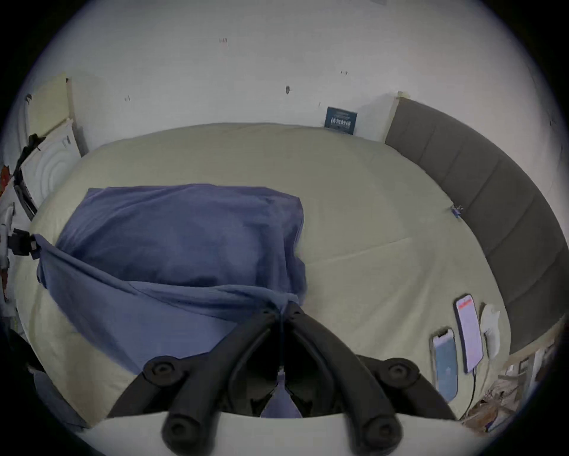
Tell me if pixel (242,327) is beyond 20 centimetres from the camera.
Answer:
no
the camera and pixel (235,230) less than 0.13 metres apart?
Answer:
no
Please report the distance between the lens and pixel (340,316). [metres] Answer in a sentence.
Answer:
Measured from the camera, pixel (340,316) is 0.185 metres away.
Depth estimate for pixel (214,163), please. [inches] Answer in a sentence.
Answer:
From the lens, pixel (214,163) is about 15.6 inches away.
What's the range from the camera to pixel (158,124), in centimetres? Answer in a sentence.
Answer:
Seen from the camera, pixel (158,124) lies at a depth of 67.3 centimetres.
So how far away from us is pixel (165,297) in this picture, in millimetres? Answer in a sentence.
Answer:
Pixel (165,297) has a depth from the camera of 151 millimetres.
